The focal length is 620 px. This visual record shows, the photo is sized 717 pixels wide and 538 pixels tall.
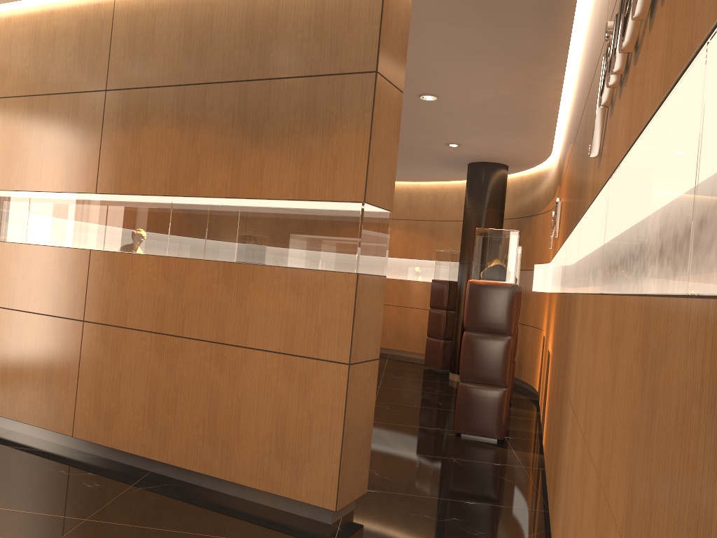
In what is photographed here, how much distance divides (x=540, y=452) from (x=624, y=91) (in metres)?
4.39

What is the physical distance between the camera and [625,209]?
5.61ft

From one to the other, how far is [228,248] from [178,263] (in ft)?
1.36

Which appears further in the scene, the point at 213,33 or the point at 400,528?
the point at 213,33

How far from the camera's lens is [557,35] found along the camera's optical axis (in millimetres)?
4517

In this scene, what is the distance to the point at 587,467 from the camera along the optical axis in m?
2.01

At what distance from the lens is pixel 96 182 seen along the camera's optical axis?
4.46 m

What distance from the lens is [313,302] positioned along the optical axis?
3.63 metres

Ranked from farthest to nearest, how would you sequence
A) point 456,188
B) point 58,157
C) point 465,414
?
point 456,188 > point 465,414 > point 58,157

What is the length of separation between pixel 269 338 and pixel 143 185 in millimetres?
1454

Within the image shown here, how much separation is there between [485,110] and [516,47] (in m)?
1.79

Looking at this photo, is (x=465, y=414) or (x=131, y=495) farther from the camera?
(x=465, y=414)

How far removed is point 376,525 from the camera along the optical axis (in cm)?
362

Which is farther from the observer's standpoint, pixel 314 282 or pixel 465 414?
pixel 465 414

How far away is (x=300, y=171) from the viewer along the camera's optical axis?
3710 mm

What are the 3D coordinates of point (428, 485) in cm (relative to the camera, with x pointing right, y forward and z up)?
(49, 440, -154)

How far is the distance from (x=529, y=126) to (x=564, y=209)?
193 centimetres

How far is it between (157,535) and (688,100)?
10.4ft

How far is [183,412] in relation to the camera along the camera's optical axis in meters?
4.01

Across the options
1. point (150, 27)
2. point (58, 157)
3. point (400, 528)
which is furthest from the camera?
point (58, 157)

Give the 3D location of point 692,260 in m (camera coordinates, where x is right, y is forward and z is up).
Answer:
(0.51, 0.94, 0.01)

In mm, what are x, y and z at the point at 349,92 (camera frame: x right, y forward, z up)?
(-55, 3592, 1019)

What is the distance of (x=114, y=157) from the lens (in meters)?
4.40
